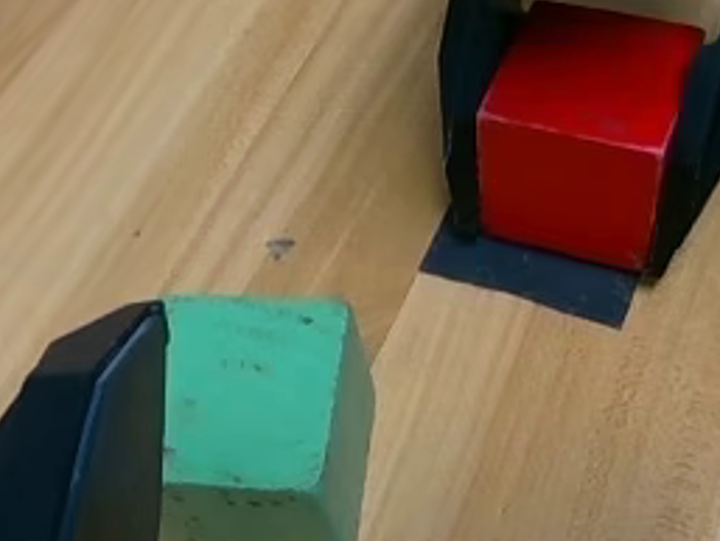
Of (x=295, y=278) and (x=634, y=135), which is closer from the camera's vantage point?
(x=634, y=135)

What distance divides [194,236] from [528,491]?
10.6 cm

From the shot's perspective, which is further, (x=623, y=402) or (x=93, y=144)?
(x=93, y=144)

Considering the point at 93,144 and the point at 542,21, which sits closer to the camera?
the point at 542,21

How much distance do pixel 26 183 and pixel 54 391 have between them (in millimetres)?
208

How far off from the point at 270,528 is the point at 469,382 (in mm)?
59

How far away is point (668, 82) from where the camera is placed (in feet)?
0.771

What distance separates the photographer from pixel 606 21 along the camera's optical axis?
248 millimetres

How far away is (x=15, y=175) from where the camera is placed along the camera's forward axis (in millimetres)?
298

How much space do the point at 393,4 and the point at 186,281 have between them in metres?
0.105

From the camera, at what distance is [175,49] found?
31.7 cm

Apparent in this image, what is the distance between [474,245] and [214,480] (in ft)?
0.315

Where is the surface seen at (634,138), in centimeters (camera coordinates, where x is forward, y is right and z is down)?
(22.7, 5.6, -2.7)

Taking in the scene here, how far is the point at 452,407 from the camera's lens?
0.243 m

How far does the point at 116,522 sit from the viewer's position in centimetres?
9.8

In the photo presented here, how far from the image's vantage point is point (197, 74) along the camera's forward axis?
310mm

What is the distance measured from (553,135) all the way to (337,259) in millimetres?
64

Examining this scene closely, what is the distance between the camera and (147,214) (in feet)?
0.935

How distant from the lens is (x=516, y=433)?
238 mm

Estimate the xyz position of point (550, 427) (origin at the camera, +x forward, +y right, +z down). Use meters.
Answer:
(0.238, 0.041, 0.034)

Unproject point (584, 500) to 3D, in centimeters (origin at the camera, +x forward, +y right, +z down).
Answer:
(22.8, 4.6, 4.7)
